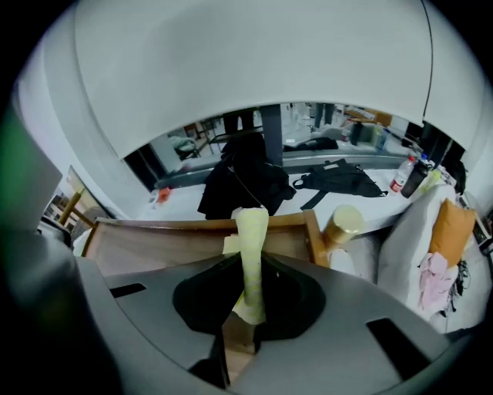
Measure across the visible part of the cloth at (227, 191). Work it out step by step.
Actual size ≈ 42.3 cm
Opposite edges: (198, 211), (272, 164)
Apparent size = √((272 - 198)² + (211 - 164)²) = 88 px
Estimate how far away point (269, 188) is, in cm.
50.9
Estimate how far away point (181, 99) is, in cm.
30.2
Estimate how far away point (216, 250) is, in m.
0.13
